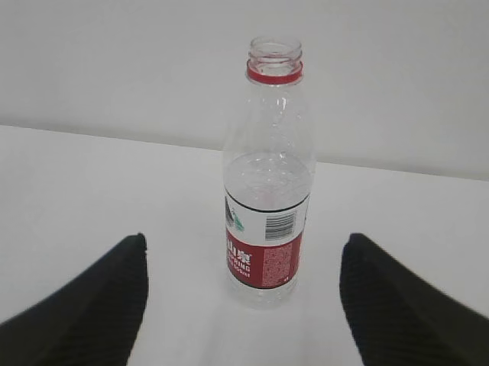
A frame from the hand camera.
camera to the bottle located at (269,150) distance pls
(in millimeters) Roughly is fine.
231 millimeters

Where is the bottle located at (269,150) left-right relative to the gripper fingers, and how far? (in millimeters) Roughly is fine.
right by 19 millimeters

